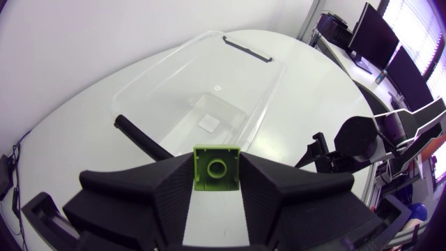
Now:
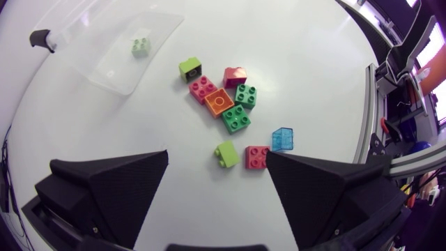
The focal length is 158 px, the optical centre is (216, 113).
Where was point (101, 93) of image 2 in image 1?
hidden
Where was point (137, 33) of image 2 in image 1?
[205, 119]
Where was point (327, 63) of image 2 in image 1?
hidden
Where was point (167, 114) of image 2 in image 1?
[232, 208]
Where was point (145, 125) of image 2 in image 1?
[214, 213]
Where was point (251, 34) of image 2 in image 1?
[296, 143]
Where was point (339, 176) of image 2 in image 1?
on the gripper
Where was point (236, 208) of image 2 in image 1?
out of view
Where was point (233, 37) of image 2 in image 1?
[283, 146]
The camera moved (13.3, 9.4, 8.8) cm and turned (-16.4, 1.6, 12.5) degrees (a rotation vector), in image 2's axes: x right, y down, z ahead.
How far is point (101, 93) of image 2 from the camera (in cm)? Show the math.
In image 1: hidden, so can't triangulate
Depth by eye ≈ 24.1 cm
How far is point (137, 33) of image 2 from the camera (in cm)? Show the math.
In image 1: (205, 119)
Lens distortion: too large to triangulate
Depth by eye ≈ 29.4 cm
